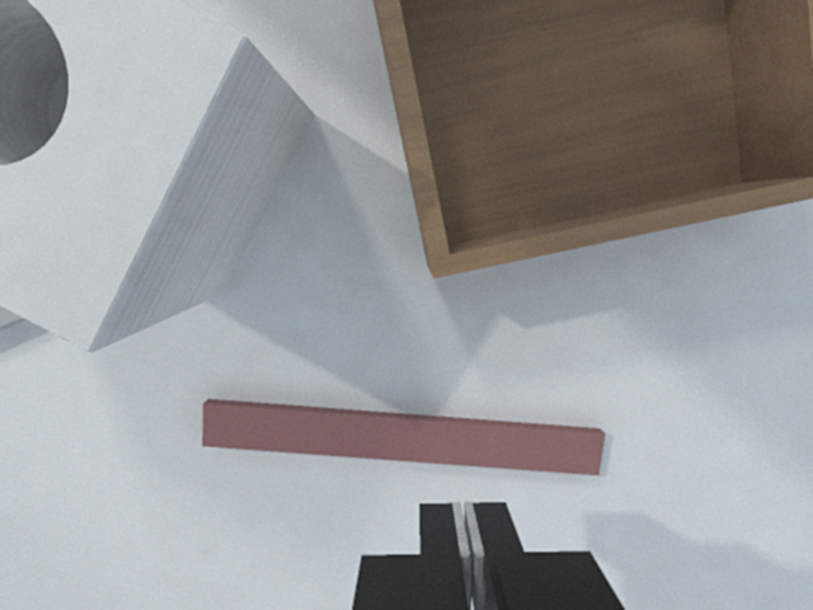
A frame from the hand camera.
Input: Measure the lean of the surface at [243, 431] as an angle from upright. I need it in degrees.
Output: 90
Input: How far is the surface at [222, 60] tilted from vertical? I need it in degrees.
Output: 89
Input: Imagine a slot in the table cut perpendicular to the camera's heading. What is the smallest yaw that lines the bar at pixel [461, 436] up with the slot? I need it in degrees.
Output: 5
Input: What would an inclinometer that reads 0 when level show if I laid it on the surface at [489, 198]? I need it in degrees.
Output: 0
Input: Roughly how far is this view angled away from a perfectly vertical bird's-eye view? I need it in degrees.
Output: 10
